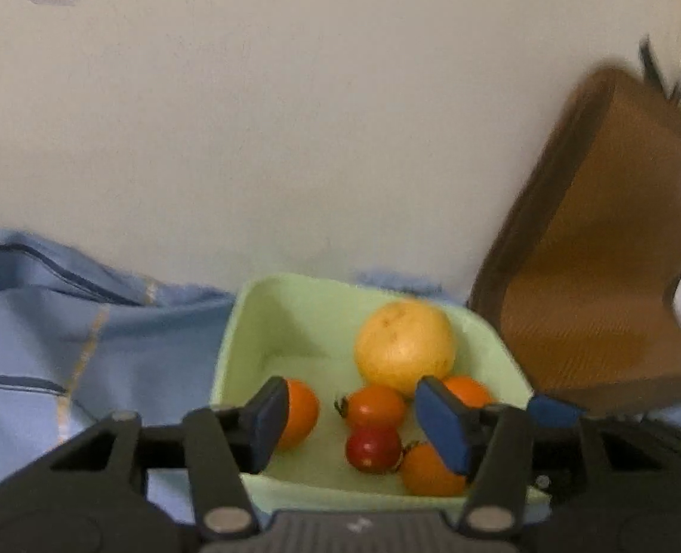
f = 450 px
Q1. Is the green basin located at (x=229, y=351) farther from the camera than the spot at (x=476, y=426)? Reply YES or NO.
A1. YES

Q2. Out of the spot at (x=302, y=340) and the spot at (x=205, y=123), which one is the farther away?
A2. the spot at (x=302, y=340)

Q3. Please determine how far apart the spot at (x=665, y=145) and the green basin located at (x=229, y=351) are. Give it in centimetres. No need to be exact.
A3. 41 centimeters

Q4. What's the depth to the spot at (x=665, y=145) in centimetres? No need to be exact.
A4. 33 centimeters

